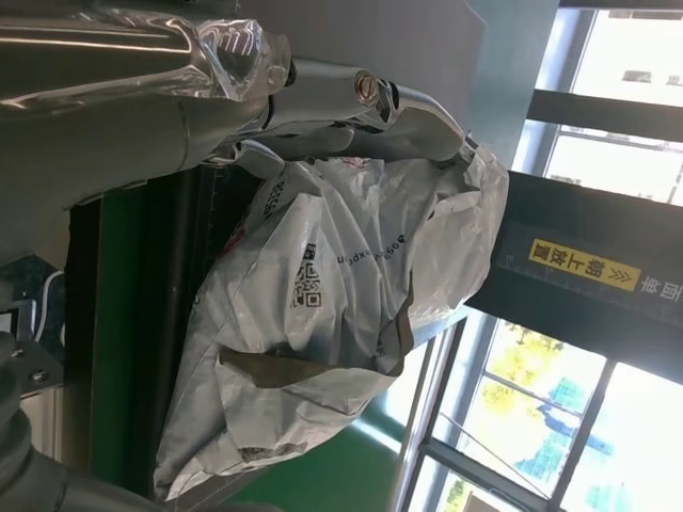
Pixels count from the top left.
Q1. camera to pixel (140, 274) distance pls
Answer in centimeters.
A1. around 26.0 centimetres

Q2. Report the depth value at pixel (575, 204). Answer in centimeters.
A2. around 39.2 centimetres

Q3. How far apart are pixel (591, 202) and pixel (165, 367) in real space, point to point, in centimeters?
A3. around 35.1 centimetres

